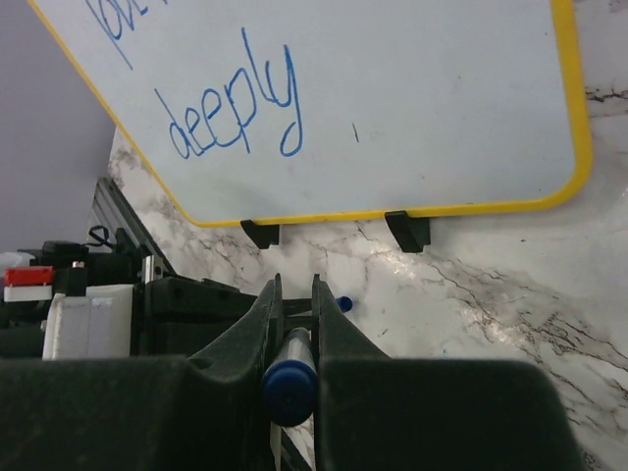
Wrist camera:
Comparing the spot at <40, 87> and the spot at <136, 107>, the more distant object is the spot at <40, 87>.
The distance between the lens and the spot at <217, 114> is 10.4 inches.
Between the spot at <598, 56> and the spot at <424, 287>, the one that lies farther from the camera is the spot at <424, 287>.
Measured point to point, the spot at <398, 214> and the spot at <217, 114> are 5.7 inches apart.
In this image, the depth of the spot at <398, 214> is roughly 8.5 inches.
